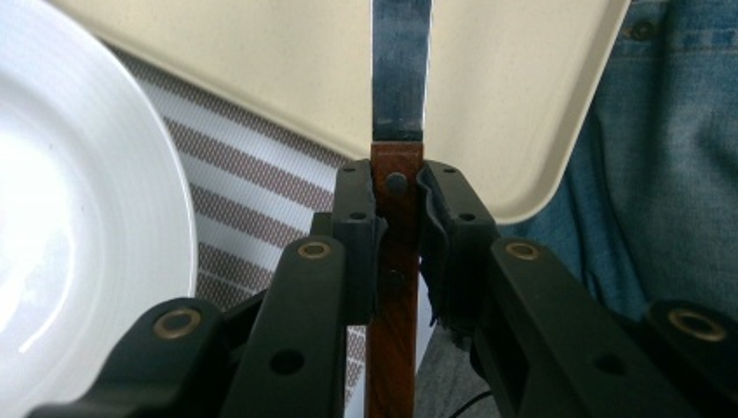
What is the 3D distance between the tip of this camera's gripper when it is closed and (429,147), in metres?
0.088

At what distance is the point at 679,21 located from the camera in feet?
0.701

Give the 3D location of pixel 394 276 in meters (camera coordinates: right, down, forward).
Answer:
(0.007, 0.018, 0.101)

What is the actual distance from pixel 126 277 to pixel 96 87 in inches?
2.80

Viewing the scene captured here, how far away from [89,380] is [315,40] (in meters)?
0.171

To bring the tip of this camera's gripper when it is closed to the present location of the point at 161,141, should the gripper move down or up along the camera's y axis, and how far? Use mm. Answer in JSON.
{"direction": "up", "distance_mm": 20}

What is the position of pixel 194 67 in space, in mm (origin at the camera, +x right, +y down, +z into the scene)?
(-79, -64, 170)

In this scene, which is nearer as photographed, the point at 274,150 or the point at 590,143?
the point at 274,150

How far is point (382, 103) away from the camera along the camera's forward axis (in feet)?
0.321

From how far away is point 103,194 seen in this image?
0.148 meters

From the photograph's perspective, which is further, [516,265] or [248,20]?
[248,20]

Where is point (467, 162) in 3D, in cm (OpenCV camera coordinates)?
(5.0, -2.4, 19.1)

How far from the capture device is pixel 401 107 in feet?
0.321

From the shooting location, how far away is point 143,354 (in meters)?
0.052

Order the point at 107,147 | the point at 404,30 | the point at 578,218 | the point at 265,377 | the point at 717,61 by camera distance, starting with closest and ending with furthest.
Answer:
the point at 265,377 → the point at 404,30 → the point at 107,147 → the point at 717,61 → the point at 578,218

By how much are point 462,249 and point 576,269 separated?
25.8 centimetres

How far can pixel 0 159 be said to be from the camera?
15.1 centimetres

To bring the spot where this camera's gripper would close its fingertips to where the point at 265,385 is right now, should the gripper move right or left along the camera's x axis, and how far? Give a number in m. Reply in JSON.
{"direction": "left", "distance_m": 0.018}

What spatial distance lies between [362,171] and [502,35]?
0.476 ft

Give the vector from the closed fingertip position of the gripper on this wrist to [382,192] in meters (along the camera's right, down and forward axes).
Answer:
(-0.001, 0.000, -0.008)

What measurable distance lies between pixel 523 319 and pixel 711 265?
24.0 centimetres

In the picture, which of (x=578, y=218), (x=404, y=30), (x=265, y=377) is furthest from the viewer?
(x=578, y=218)

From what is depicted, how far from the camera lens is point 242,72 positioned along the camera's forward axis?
0.174 metres

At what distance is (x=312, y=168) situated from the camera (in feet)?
0.590

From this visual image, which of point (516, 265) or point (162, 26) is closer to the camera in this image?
point (516, 265)

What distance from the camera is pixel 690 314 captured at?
6.2 cm

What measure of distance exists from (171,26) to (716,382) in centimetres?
20.9
